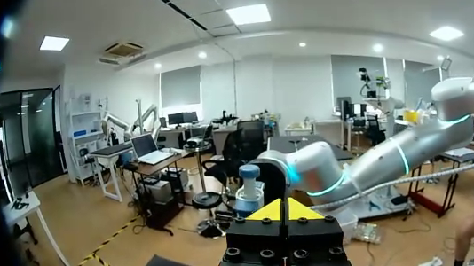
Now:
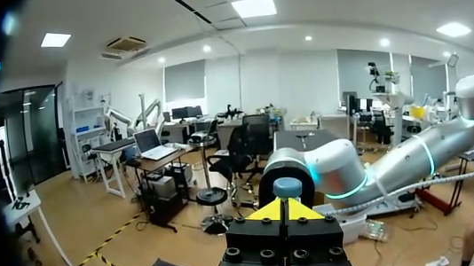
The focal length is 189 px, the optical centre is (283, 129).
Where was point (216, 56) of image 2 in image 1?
[211, 62]
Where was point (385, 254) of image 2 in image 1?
[378, 255]
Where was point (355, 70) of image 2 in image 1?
[349, 75]
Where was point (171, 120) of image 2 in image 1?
[167, 125]
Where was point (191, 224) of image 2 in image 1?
[187, 228]
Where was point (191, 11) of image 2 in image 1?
[187, 17]
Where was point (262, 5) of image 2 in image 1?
[256, 12]
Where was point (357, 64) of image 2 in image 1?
[351, 69]
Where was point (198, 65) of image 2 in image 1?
[194, 71]
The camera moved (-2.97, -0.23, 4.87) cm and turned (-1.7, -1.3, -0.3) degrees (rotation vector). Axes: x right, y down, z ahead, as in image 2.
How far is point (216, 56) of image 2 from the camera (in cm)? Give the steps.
Same point in image 1: (211, 62)
Lens distortion: too large to triangulate
Depth ≈ 474.3 cm
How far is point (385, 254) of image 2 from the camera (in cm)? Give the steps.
Same point in image 1: (378, 255)
Lens distortion: too large to triangulate
Depth ≈ 112.0 cm
